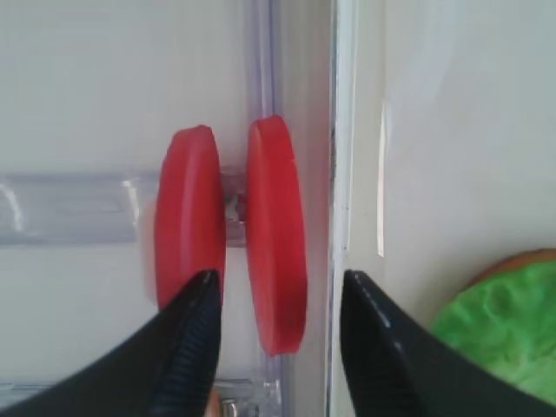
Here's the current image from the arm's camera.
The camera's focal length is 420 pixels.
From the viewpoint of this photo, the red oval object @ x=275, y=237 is 115 millimeters away.
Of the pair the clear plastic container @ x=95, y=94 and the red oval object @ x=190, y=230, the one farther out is the clear plastic container.
